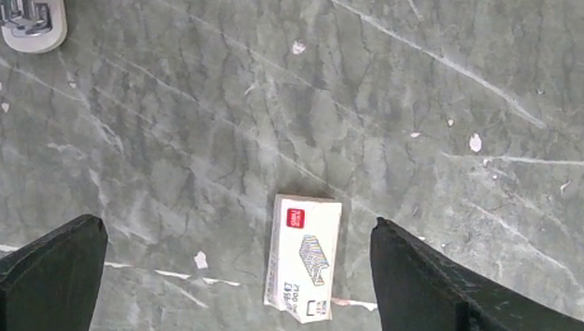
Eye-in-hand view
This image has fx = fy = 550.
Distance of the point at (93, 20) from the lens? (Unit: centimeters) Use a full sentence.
The distance between the lens and the point at (93, 20) is 25.8 cm.
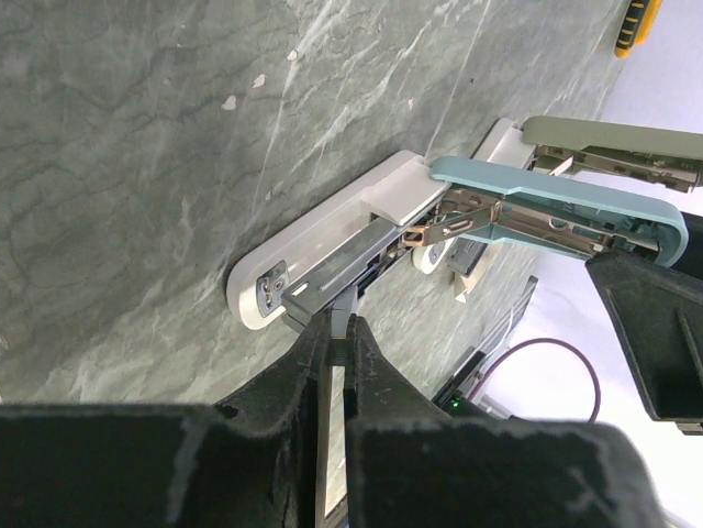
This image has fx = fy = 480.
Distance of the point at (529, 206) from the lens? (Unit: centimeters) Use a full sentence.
The distance between the lens and the point at (529, 206) is 18.6 cm.
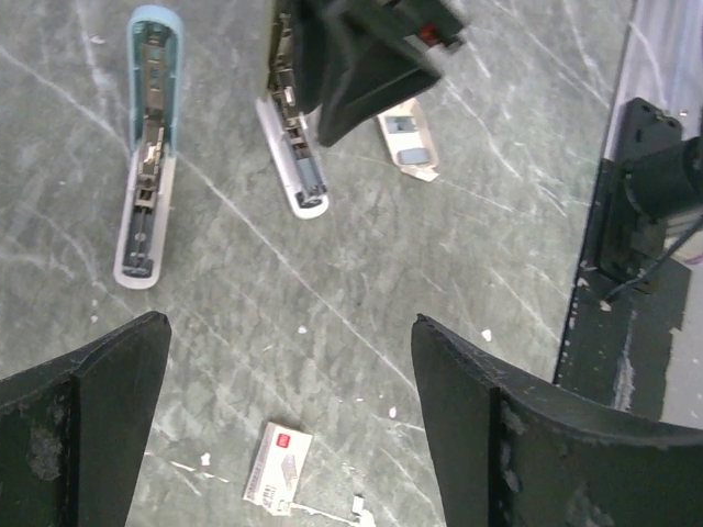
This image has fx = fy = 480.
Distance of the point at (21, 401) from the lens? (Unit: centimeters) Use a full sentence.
The distance between the lens and the point at (21, 401) is 7.5 cm.
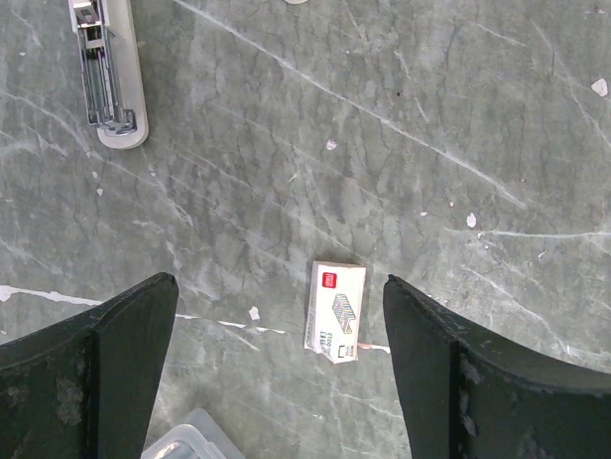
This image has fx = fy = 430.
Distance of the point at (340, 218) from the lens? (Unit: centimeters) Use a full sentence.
The distance between the lens and the point at (340, 218) is 25.9 cm.
